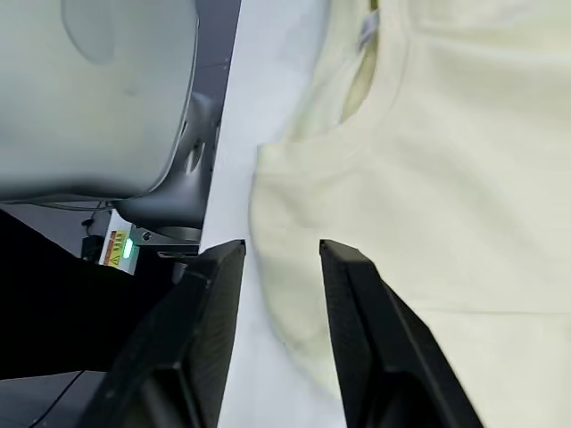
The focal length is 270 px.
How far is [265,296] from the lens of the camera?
154 mm

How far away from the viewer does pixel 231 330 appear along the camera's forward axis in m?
0.077

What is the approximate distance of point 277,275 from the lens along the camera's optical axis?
15.4 centimetres

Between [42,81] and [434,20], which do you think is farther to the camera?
[434,20]

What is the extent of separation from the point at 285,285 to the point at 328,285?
2.81 inches

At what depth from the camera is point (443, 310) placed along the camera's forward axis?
138mm

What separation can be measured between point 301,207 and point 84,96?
0.363ft

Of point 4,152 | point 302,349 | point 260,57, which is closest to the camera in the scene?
point 4,152

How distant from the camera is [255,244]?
0.531 feet

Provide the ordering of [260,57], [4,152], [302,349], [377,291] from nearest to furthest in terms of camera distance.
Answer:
1. [377,291]
2. [4,152]
3. [302,349]
4. [260,57]

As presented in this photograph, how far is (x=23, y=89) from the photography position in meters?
0.085

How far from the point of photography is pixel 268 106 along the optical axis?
0.187 metres

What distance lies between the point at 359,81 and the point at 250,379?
0.191 meters

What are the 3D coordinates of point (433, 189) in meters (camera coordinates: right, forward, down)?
(0.081, 0.149, -0.022)

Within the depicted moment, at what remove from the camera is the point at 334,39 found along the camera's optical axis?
0.187 metres

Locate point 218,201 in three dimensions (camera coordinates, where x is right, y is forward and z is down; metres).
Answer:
(-0.044, 0.177, -0.018)

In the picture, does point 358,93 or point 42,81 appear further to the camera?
point 358,93

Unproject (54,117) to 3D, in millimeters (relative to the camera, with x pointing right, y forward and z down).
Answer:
(-80, 94, -39)

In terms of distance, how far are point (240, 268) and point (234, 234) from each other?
0.077 metres

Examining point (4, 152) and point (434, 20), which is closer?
point (4, 152)

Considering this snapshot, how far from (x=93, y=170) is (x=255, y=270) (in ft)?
0.301

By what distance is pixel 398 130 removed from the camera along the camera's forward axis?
158 millimetres

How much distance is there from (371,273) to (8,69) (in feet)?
0.407
